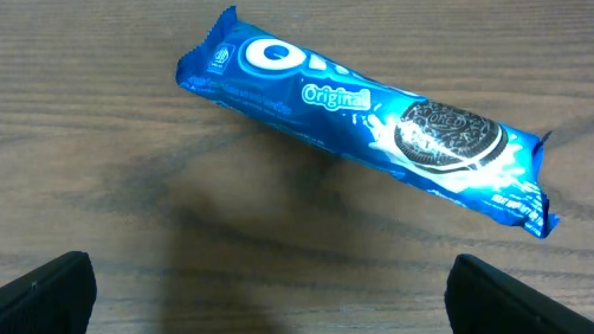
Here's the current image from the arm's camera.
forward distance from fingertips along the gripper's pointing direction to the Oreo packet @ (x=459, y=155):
7.6 cm
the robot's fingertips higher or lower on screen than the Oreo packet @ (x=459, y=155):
lower
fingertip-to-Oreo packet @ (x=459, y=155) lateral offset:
right by 8.4 cm
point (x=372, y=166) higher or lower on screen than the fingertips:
higher
